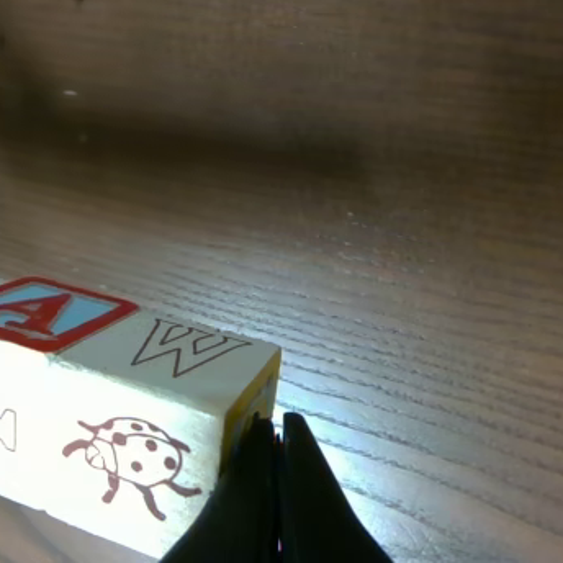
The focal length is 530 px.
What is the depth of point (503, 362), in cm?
17.1
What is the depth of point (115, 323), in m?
0.11
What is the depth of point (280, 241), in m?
0.19
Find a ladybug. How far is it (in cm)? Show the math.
Location: (133, 450)
Opposite edges: (88, 440), (189, 497)
Span in the image = √((189 − 88)² + (497 − 440)²) = 116 px
Actual span ≈ 2.0 cm
Distance from the camera = focal length × actual span ÷ span in the image = 530 × 2.0 ÷ 116 = 9.1 cm
